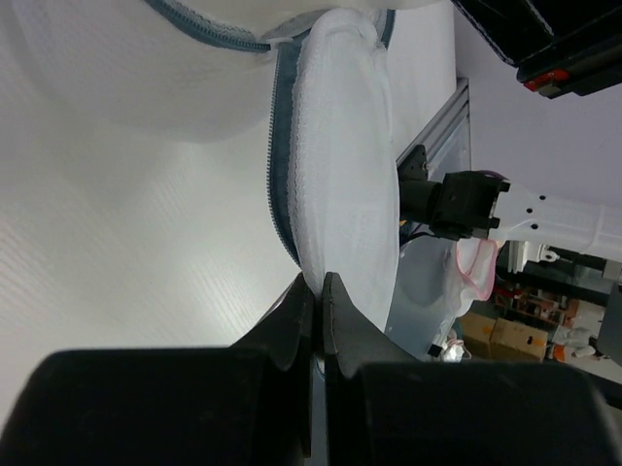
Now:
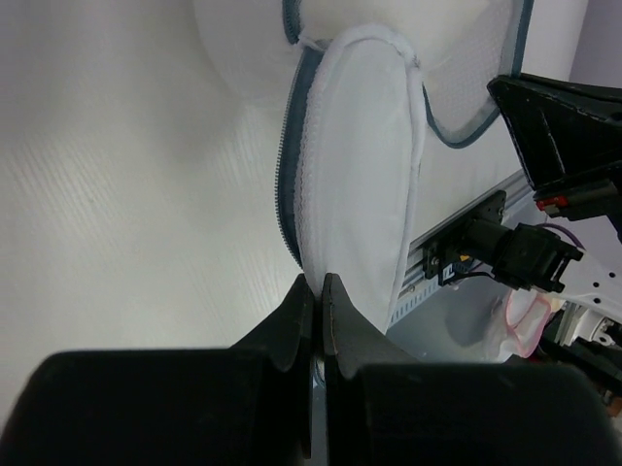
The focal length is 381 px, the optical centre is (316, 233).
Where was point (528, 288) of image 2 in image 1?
[469, 235]
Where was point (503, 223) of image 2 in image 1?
[430, 178]
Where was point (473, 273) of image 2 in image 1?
[414, 235]
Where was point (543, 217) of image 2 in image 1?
[467, 160]
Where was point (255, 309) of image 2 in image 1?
hidden
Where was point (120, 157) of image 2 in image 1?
out of view
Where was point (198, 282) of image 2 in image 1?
hidden
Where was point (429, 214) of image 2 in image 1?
hidden
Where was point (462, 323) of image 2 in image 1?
[418, 286]
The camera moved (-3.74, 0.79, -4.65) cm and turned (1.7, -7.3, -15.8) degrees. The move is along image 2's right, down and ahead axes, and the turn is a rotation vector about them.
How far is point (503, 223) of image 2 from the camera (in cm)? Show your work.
Match in image 1: (430, 178)
Lens distortion: small
Corrected for the turn = (430, 178) rotated by (-1.7, 7.3, 15.8) degrees = (494, 228)
Disparity in x = 494 - 503 = -9 px, too small to triangulate
Depth ≈ 68.8 cm
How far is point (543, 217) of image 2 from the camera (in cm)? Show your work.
Match in image 1: (467, 160)
Lens distortion: small
Corrected for the turn = (467, 160) rotated by (-1.7, 7.3, 15.8) degrees = (539, 221)
Disparity in x = 539 - 543 = -4 px, too small to triangulate
Depth ≈ 81.5 cm
